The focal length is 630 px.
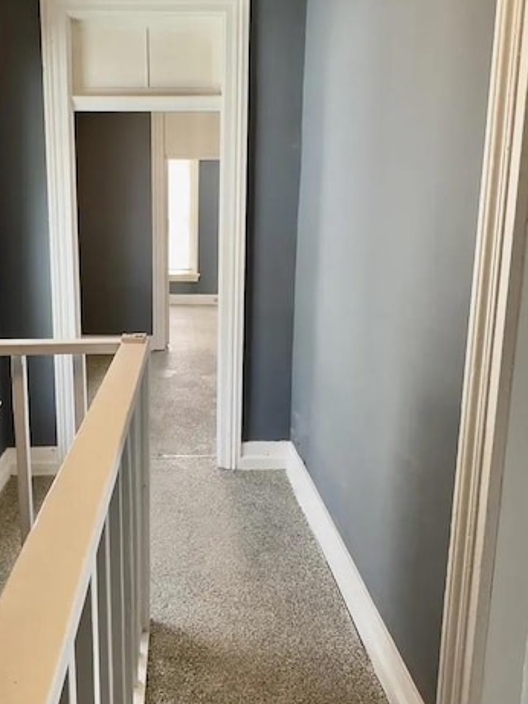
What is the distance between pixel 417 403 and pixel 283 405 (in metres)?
1.69

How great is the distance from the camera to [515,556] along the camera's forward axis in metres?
1.30

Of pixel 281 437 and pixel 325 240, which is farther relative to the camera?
pixel 281 437

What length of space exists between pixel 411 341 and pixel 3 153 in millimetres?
2205

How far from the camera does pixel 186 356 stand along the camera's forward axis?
570cm

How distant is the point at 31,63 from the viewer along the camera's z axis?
2820 millimetres

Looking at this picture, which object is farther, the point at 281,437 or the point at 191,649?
the point at 281,437

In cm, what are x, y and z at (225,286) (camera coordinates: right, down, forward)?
(-20, -33, 311)

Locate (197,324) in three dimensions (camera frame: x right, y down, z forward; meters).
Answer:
(-0.77, -0.32, 7.11)

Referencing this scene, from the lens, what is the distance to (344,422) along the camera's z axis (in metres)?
2.35

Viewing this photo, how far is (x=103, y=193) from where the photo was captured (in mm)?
5507

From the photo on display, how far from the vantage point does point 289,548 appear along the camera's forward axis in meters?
2.61

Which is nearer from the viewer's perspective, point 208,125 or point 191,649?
point 191,649

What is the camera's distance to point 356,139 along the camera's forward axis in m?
2.16

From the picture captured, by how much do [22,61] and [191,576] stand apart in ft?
7.86

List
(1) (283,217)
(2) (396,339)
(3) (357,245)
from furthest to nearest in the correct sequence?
(1) (283,217) > (3) (357,245) > (2) (396,339)

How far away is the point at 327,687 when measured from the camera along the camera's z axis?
187cm

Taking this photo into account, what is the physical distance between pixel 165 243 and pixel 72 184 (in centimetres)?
271

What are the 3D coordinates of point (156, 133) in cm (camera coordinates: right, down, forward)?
(-96, -193, 545)

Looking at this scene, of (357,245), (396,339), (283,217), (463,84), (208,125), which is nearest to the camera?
(463,84)

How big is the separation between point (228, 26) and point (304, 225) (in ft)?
3.22

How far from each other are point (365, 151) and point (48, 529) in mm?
1660

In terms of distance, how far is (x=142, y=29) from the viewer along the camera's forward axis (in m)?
3.00
